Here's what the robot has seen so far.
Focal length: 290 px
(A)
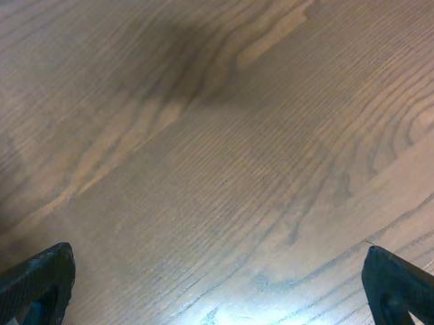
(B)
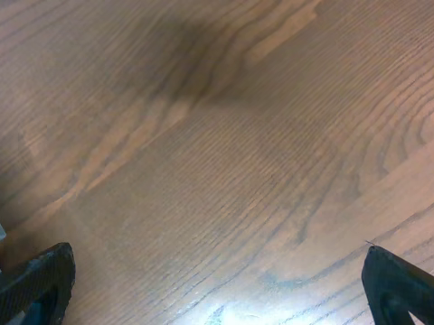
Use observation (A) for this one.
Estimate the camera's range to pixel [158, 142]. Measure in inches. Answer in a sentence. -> The distance between the lens and pixel [158, 142] is 12.7 in.
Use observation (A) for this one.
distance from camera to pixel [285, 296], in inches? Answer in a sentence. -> Measured from the camera, pixel [285, 296] is 11.6 in away.
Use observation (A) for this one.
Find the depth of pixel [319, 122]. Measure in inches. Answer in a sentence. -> The estimated depth of pixel [319, 122] from the camera is 12.4 in.
